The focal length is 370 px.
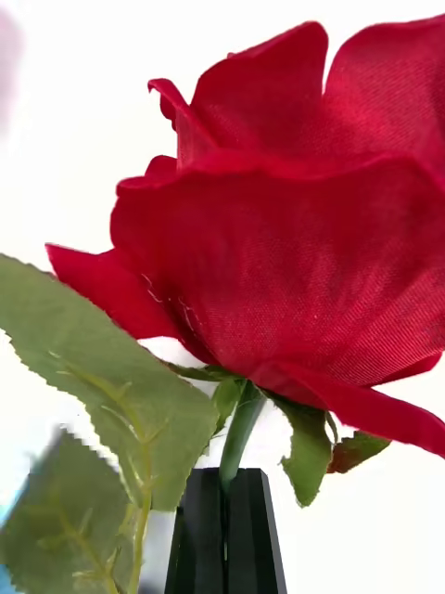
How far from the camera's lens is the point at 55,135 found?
0.14 meters

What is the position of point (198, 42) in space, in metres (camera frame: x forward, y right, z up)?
(0.143, -0.007, 0.101)

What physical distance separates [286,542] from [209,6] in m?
0.21

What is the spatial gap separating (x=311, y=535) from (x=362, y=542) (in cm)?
1.9

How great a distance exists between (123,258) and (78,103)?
0.07 m

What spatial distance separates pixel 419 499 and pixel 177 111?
0.17 m

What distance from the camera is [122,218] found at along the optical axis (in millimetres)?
129

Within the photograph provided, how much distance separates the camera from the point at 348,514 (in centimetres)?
13.2

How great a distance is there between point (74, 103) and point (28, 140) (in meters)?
0.02

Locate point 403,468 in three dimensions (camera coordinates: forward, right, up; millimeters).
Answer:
(134, 69, -63)

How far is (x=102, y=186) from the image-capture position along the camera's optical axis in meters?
0.14

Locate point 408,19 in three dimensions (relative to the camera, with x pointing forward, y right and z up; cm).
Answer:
(14.4, 7.6, 11.1)

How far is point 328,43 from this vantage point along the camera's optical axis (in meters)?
0.14

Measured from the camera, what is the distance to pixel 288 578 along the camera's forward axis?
131mm

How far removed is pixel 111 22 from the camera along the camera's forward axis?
0.14 m

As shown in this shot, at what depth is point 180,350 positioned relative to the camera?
0.421 ft

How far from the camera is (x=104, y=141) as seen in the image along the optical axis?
0.458 ft

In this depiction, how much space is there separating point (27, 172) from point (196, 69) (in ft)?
0.25
